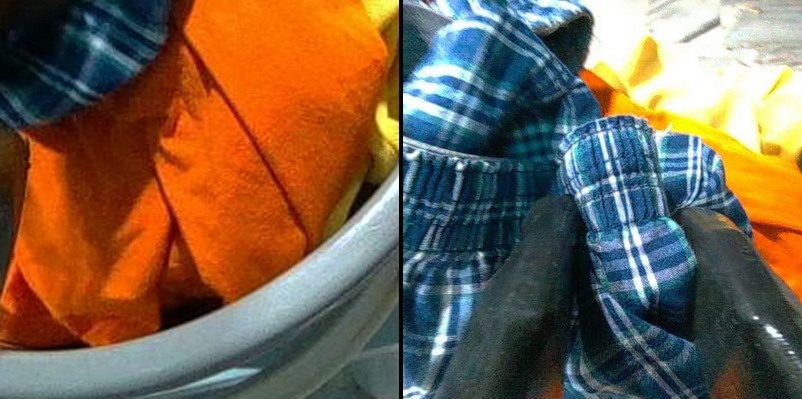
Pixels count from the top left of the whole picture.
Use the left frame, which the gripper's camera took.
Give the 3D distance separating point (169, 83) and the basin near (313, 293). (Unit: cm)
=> approx 8.1 centimetres
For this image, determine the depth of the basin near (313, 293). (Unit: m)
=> It's about 0.203 metres away.
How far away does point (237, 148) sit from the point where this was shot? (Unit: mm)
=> 216 millimetres, roughly.
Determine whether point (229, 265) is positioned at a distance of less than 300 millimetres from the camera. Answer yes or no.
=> Yes
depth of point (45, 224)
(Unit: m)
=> Point (45, 224) sits about 0.262 metres away.
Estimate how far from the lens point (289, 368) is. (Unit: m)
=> Depth: 0.289 metres.
